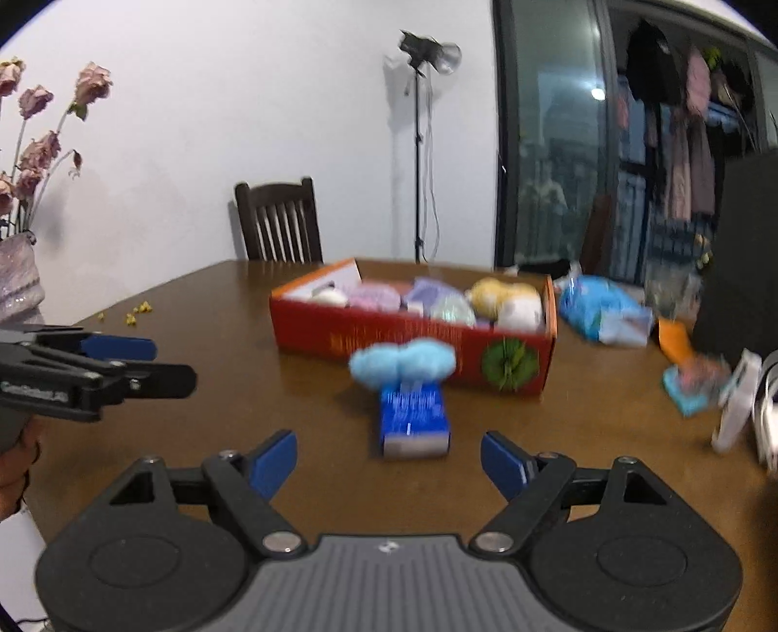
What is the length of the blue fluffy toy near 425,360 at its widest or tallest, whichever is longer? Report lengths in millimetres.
92 millimetres
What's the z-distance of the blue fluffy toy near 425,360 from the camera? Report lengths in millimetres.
300 millimetres
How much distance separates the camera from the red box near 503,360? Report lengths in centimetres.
32.9 centimetres
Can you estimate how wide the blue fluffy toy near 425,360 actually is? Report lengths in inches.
1.3 inches
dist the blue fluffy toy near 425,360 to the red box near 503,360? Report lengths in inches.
3.3 inches
